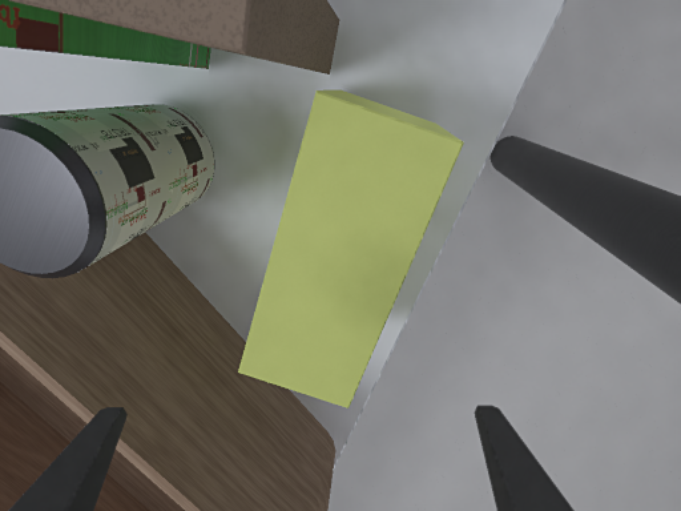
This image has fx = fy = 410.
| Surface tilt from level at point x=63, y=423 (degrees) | 0 |
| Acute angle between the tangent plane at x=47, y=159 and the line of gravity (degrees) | 89 |
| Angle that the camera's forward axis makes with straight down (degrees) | 23 |
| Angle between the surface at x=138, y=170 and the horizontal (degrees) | 90 |
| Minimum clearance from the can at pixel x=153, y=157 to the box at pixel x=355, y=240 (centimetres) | 6 |
